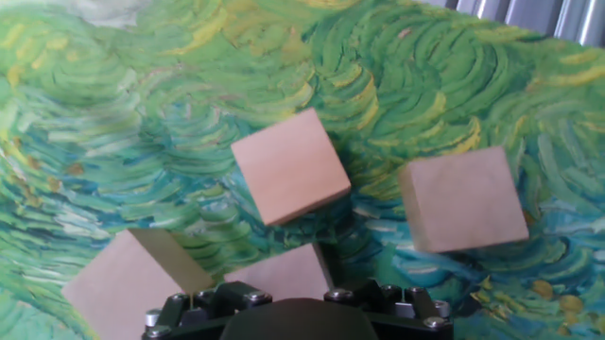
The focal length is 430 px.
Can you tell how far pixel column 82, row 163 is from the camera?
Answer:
13.4 inches
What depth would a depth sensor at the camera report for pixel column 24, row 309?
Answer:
12.7 inches
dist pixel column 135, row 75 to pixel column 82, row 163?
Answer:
3.3 inches
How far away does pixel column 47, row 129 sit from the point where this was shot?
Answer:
13.7 inches
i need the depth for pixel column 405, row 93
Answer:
13.1 inches
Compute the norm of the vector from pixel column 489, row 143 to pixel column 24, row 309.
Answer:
14.6 inches
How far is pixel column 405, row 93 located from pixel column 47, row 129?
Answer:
11.3 inches
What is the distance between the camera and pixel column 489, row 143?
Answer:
12.6 inches
